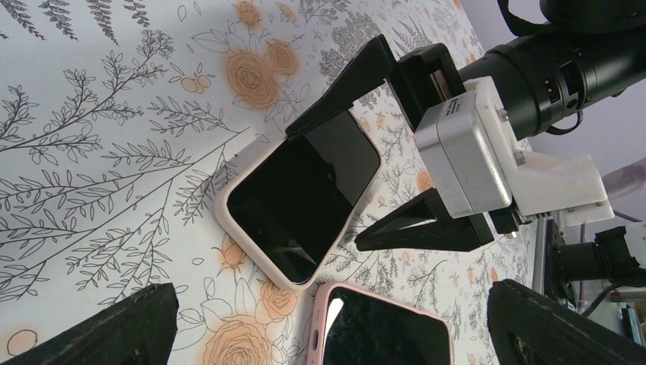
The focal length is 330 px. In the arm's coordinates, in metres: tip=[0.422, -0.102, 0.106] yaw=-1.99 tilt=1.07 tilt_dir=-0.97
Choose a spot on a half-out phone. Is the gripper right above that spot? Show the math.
Half-out phone: pixel (288, 203)
Going straight down, the gripper lands at: (196, 310)
Error right in the picture ≈ 0.044 m
Error up in the picture ≈ 0.062 m
Picture right, in the arm's axes = (cos(yaw), sin(yaw)) = (cos(-1.99), sin(-1.99)) = (-0.407, -0.913)
Picture up, in the arm's axes = (-sin(yaw), cos(yaw)) = (0.913, -0.407)
Move = error right * picture right + error up * picture up = 0.044 * (-0.407, -0.913) + 0.062 * (0.913, -0.407) = (0.039, -0.065) m
New position = tip + move = (0.422, -0.102) + (0.039, -0.065) = (0.461, -0.167) m
Distance to move = sqrt(0.039^2 + (-0.065)^2) = 0.076 m
Lined up (within 0.02 m)? 0.076 >= 0.02, so no
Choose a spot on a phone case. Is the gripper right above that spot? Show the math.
Phone case: pixel (261, 148)
Going straight down, the gripper lands at: (196, 310)
Error right in the picture ≈ 0.028 m
Error up in the picture ≈ 0.100 m
Picture right, in the arm's axes = (cos(yaw), sin(yaw)) = (cos(-1.99), sin(-1.99)) = (-0.407, -0.913)
Picture up, in the arm's axes = (-sin(yaw), cos(yaw)) = (0.913, -0.407)
Move = error right * picture right + error up * picture up = 0.028 * (-0.407, -0.913) + 0.100 * (0.913, -0.407) = (0.080, -0.066) m
New position = tip + move = (0.422, -0.102) + (0.080, -0.066) = (0.502, -0.168) m
Distance to move = sqrt(0.080^2 + (-0.066)^2) = 0.104 m
Lined up (within 0.02 m)? 0.104 >= 0.02, so no
